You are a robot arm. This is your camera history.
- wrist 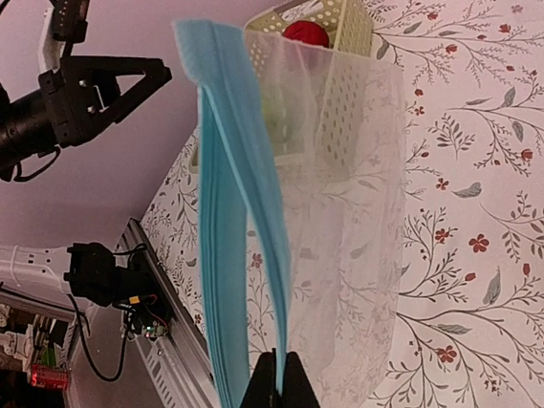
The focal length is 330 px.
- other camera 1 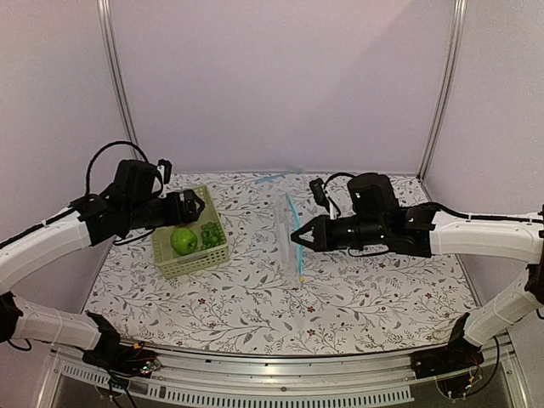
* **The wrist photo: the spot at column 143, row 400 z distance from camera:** 44.4 cm
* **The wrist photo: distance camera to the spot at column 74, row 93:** 20.6 cm
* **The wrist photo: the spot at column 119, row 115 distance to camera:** 22.8 cm
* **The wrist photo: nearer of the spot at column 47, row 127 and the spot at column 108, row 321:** the spot at column 47, row 127
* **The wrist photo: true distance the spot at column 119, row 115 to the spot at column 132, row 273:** 35.6 cm
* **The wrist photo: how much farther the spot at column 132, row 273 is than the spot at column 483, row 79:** 23.3 cm
